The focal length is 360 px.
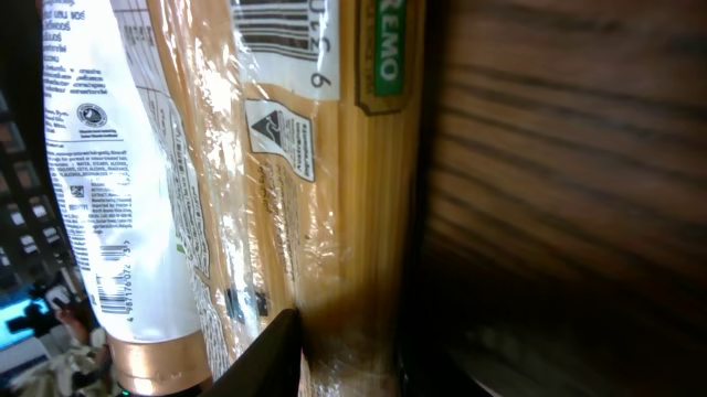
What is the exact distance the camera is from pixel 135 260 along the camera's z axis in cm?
13.4

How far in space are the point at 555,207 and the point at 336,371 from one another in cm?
5.7

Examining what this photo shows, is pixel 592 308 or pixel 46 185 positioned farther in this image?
pixel 46 185

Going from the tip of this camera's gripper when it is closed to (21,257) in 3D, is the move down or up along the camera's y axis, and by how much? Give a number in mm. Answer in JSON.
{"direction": "down", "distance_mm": 24}

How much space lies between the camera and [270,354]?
0.223 ft

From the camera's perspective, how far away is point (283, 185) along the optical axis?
7.5 cm

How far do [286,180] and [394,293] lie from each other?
0.033 meters

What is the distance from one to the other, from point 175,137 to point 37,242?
1.173 feet

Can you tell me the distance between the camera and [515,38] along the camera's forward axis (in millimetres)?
57

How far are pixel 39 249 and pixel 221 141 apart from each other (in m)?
0.391

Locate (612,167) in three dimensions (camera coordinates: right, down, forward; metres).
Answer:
(0.039, -0.004, 0.053)

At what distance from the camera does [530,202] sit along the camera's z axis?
0.208ft

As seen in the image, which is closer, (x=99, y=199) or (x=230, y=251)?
(x=230, y=251)

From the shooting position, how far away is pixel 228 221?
0.320ft

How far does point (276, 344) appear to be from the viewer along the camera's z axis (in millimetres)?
72

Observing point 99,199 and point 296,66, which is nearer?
point 296,66

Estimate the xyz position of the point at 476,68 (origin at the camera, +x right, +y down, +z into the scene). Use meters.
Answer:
(0.022, -0.022, 0.062)

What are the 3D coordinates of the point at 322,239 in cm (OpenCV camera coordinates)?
(-0.6, 0.8, 7.0)

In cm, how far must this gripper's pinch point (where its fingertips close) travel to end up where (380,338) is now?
2.0

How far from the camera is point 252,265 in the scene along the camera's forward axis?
96mm

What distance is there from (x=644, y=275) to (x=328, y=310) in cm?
5.5

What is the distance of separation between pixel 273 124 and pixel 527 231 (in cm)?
5.2

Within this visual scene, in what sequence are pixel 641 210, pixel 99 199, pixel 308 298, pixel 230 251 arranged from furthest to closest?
pixel 99 199 > pixel 230 251 > pixel 308 298 > pixel 641 210

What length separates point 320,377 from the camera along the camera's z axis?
86 mm

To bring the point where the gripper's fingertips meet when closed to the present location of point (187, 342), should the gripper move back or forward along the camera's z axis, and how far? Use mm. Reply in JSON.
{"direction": "forward", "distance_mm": 48}

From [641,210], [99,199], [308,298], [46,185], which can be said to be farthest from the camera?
[46,185]

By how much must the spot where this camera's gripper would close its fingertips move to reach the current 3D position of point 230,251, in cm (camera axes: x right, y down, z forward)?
(-3.4, -1.9, 0.7)
